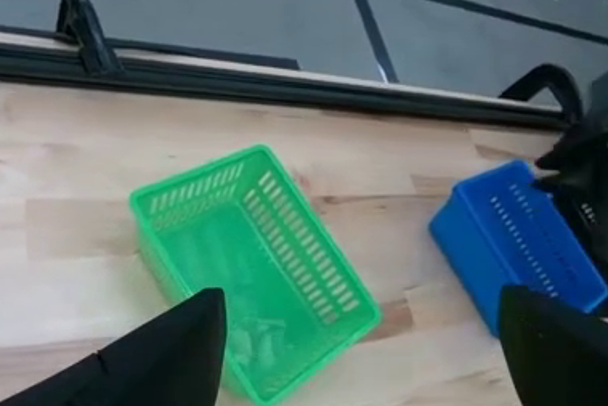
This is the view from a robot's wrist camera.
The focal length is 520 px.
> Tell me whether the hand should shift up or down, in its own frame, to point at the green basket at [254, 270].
For pointing at the green basket at [254, 270], the required vertical shift in the gripper's own frame is down.
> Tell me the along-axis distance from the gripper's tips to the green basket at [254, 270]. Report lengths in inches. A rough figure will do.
Moving straight along its axis, the tool tip reaches the level of the green basket at [254, 270] after 10 inches.
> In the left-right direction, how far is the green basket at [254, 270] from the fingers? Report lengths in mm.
For the fingers to line up with the green basket at [254, 270], the hand should shift 57 millimeters to the left.
